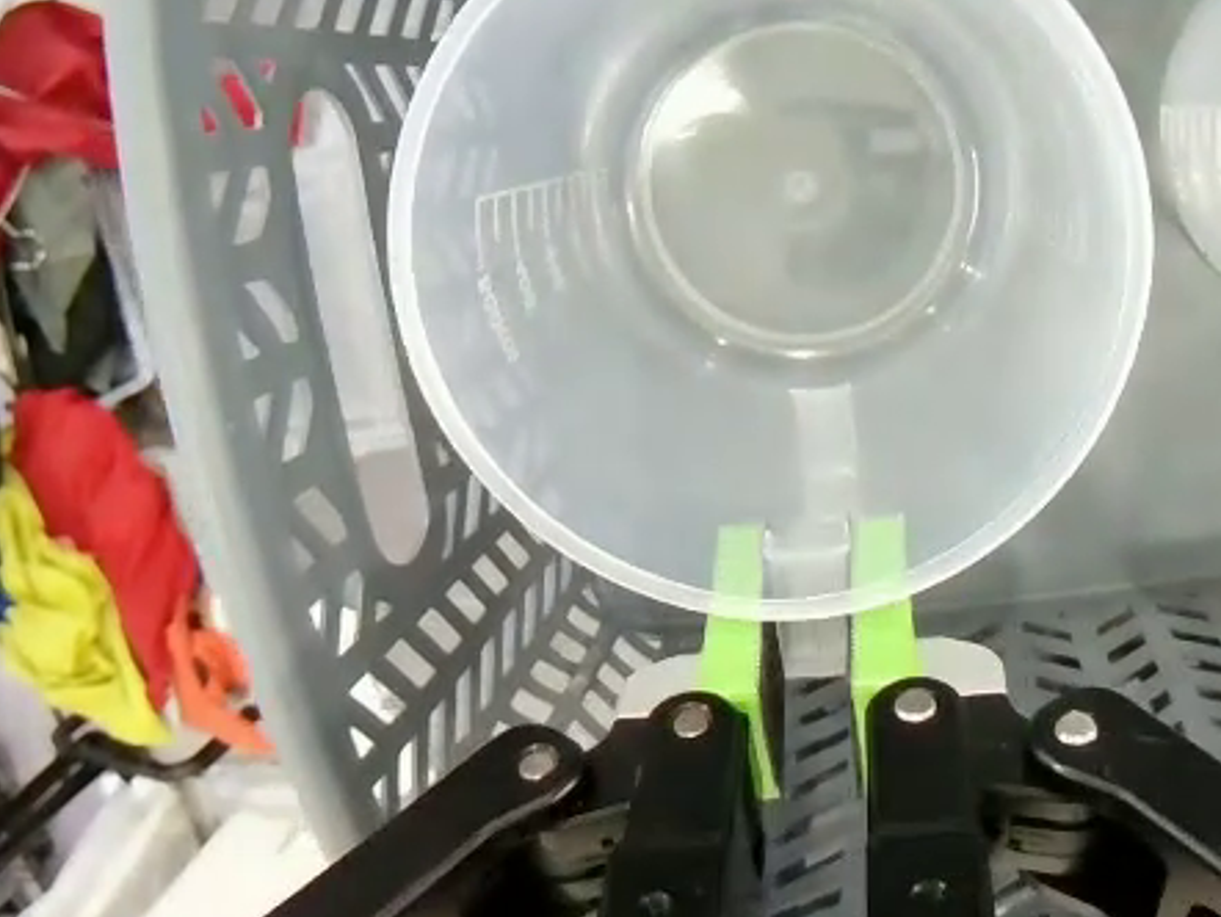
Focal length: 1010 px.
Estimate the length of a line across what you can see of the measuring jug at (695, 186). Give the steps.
Actual size ≈ 9.3 cm
Edges: (454, 25), (1086, 447)
Size in the image = √((1086 − 454)² + (447 − 25)²) = 760 px
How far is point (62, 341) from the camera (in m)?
1.107
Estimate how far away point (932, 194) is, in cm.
20.8
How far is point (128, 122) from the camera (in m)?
0.121
